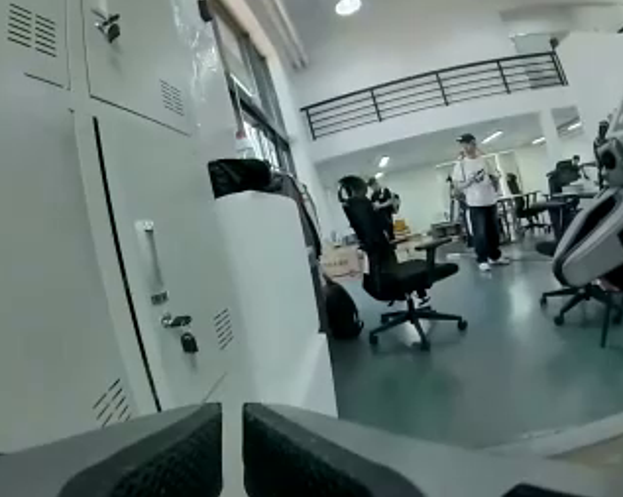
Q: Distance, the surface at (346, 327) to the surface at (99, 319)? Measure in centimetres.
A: Approx. 237.2 centimetres
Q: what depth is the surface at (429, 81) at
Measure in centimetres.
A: Approx. 653.7 centimetres
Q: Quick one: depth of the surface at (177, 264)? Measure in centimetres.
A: Approx. 42.5 centimetres
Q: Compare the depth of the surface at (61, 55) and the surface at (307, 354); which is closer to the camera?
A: The surface at (61, 55)
